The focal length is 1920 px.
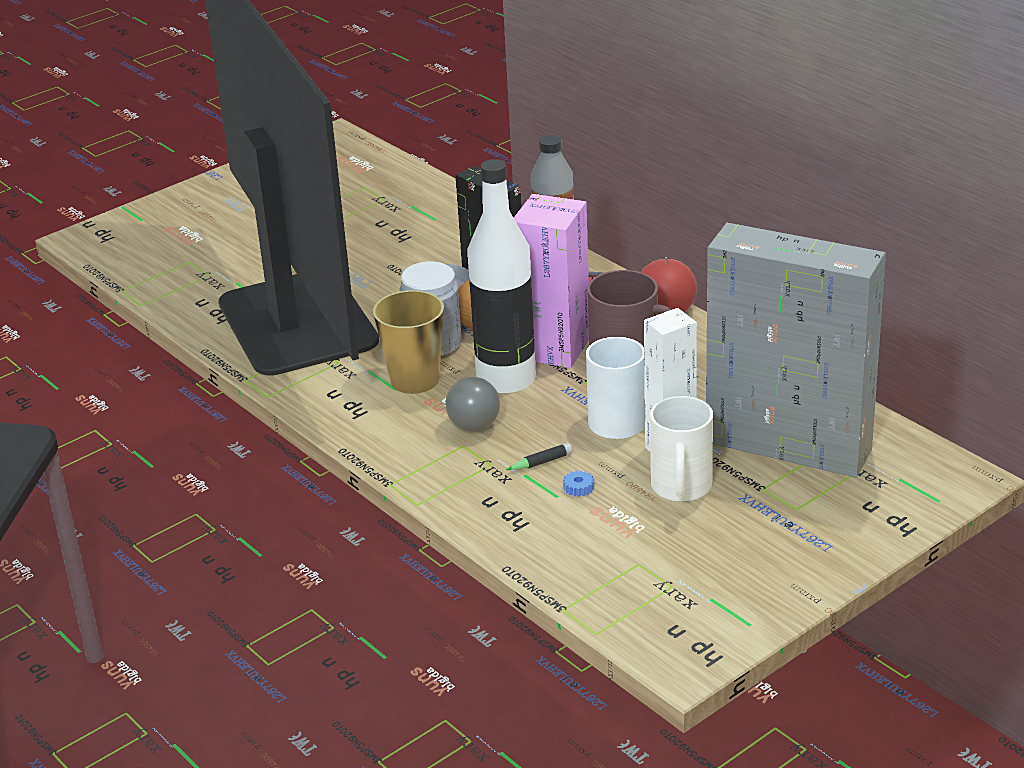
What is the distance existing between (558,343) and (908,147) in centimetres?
59.2

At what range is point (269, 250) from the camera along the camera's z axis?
8.085 ft

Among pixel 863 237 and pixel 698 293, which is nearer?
pixel 863 237

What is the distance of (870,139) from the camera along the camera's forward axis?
2.68 metres

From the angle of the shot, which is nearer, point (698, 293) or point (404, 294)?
point (404, 294)

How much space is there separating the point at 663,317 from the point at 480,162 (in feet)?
8.18

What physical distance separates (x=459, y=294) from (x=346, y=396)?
210 mm

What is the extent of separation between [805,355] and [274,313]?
74.9 centimetres

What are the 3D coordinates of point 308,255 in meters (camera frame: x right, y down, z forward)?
(-0.252, -0.159, 2.378)

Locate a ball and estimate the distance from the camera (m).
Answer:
(472,404), 2.298 m

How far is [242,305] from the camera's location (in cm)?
259.4

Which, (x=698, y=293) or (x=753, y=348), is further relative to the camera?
(x=698, y=293)

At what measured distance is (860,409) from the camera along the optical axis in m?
2.17

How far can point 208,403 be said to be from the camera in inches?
150.90

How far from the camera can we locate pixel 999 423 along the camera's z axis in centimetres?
270.9

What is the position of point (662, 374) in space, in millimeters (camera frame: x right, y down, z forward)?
(172, -11, 2198)

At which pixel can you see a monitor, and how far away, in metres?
(284,200), 2.428 metres

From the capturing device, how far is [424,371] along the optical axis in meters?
2.40

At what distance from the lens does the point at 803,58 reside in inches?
107.12
